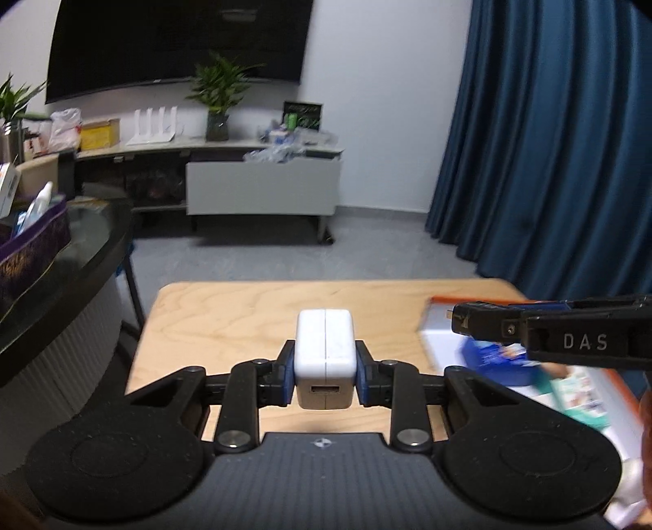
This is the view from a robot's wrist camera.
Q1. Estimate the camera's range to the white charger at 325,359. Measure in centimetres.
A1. about 11.5 centimetres

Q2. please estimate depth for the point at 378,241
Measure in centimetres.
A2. about 158.3 centimetres

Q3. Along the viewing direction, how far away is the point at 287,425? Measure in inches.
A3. about 9.2 inches

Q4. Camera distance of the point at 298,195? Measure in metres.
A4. about 1.206 metres

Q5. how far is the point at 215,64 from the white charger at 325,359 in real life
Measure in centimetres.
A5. about 153.2 centimetres

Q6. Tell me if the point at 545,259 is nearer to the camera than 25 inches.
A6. nope

